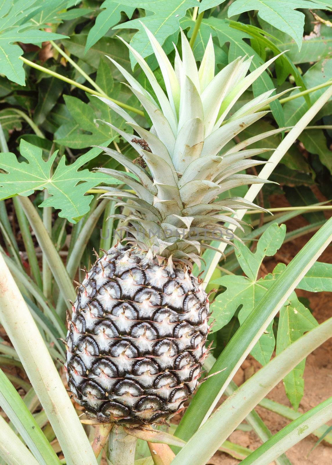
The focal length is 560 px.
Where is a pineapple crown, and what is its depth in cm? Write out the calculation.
Position in the image: (187, 152)
Endpoints: (167, 258), (209, 38)
Span in the image = √((209 − 167)² + (258 − 38)²) = 224 px
True span ≈ 19.5 cm
Distance from the camera = focal length × true span / span in the image = 560 × 19.5 / 224 = 48.8 cm
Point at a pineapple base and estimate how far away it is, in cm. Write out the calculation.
Position in the image: (135, 337)
Endpoints: (124, 424), (148, 254)
Span in the image = √((148 − 124)² + (424 − 254)²) = 172 px
True span ≈ 14.8 cm
Distance from the camera = focal length × true span / span in the image = 560 × 14.8 / 172 = 48.2 cm
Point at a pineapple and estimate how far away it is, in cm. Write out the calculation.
Position in the image: (162, 241)
Endpoints: (115, 420), (212, 43)
Span in the image = √((212 − 115)² + (420 − 43)²) = 389 px
True span ≈ 33.7 cm
Distance from the camera = focal length × true span / span in the image = 560 × 33.7 / 389 = 48.5 cm
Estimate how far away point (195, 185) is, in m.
0.471
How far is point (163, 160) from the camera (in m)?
0.466
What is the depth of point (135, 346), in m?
0.472
